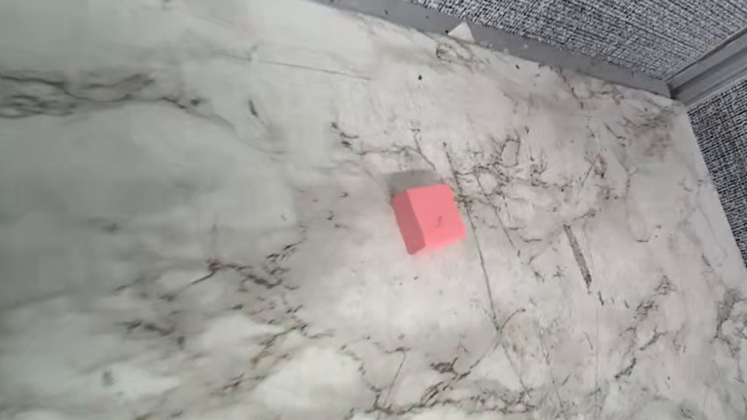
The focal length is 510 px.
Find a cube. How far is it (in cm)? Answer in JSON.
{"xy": [429, 218], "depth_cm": 25.6}
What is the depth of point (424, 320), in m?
0.251
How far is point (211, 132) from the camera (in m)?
0.214
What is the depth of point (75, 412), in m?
0.156
